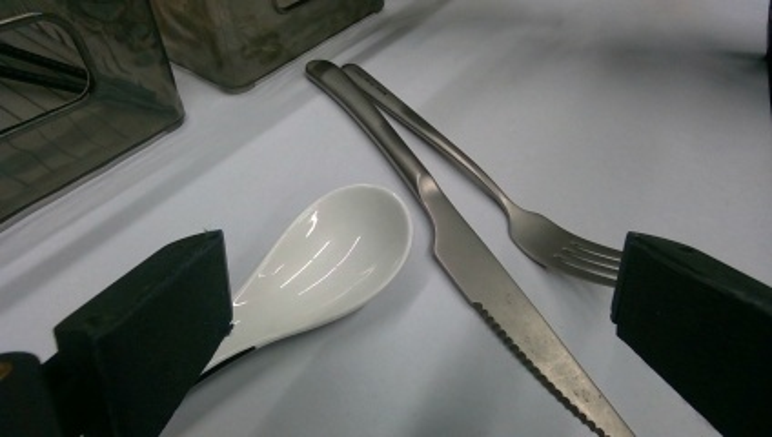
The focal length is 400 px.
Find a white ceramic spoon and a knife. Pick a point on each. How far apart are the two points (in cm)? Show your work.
White ceramic spoon: pixel (335, 257), depth ≈ 13.8 cm
Knife: pixel (472, 268), depth ≈ 15.0 cm
Difference in the image plane ≈ 5.1 cm
Depth difference = 15.0 - 13.8 = 1.2 cm
Total distance = √(difference in the image plane² + depth difference²) = √(5.1² + 1.2²) = 5.2 cm
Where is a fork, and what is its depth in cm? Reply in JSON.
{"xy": [558, 250], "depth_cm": 15.9}
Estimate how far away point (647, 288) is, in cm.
7.3
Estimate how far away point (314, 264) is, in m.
0.136
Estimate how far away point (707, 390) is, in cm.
6.4
